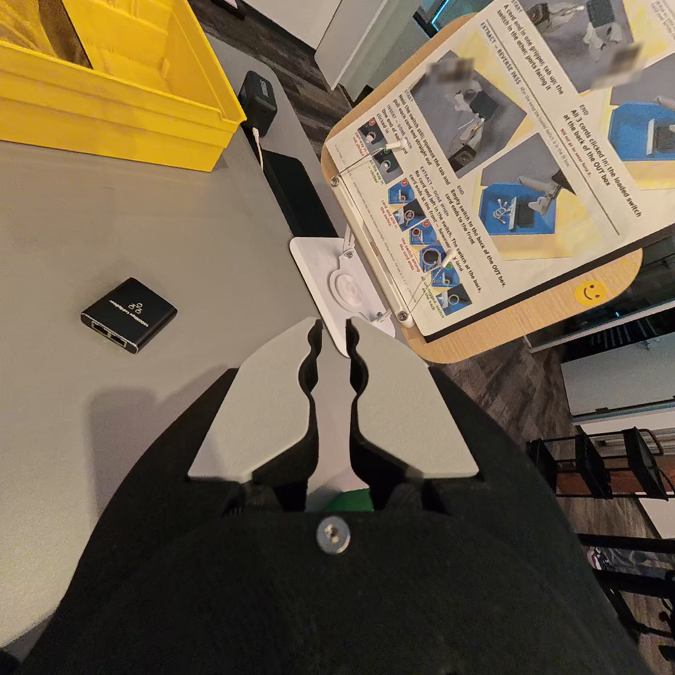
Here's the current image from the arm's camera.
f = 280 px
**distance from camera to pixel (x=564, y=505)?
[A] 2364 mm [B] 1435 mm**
[A]

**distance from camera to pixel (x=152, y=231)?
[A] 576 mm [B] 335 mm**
[B]

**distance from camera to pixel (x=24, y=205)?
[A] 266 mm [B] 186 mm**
[A]

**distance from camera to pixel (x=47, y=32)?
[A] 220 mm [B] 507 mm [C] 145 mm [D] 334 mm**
[D]

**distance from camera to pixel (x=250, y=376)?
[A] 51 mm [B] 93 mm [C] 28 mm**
[B]

